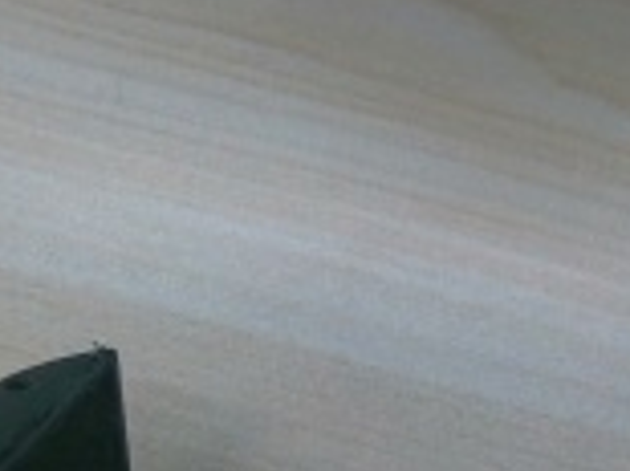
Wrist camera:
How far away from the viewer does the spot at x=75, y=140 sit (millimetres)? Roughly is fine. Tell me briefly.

The spot at x=75, y=140 has a depth from the camera of 136 mm.

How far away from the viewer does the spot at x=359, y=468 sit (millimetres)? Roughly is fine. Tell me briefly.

The spot at x=359, y=468 has a depth from the camera of 102 mm.

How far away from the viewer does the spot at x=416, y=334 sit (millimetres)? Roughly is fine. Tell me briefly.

The spot at x=416, y=334 has a depth from the camera of 112 mm.

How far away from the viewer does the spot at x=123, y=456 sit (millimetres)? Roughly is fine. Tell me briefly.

The spot at x=123, y=456 has a depth from the camera of 84 mm.

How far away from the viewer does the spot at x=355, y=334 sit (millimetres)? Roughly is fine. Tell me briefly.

The spot at x=355, y=334 has a depth from the camera of 113 mm.

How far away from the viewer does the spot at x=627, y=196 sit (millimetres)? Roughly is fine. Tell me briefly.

The spot at x=627, y=196 has a depth from the camera of 119 mm.

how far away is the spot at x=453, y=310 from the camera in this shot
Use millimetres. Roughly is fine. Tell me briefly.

The spot at x=453, y=310 lies at roughly 113 mm from the camera.

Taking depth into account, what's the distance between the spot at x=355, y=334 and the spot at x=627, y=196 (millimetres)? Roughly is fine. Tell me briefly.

The straight-line distance between the spot at x=355, y=334 and the spot at x=627, y=196 is 43 mm.

